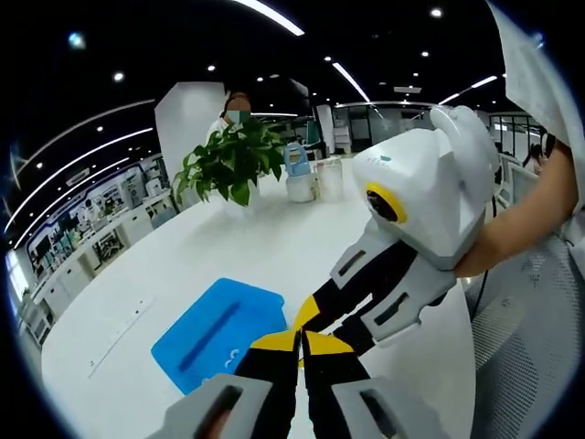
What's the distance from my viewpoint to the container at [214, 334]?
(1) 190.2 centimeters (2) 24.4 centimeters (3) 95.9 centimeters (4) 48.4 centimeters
2
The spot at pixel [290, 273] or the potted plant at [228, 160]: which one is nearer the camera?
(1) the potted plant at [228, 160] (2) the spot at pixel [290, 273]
2
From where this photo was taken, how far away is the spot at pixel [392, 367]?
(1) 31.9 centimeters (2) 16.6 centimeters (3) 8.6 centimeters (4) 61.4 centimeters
2
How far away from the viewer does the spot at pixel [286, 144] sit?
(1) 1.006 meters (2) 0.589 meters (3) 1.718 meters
2
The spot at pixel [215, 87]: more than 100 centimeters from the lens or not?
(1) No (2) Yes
2
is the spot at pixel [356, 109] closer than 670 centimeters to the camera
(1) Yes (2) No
1
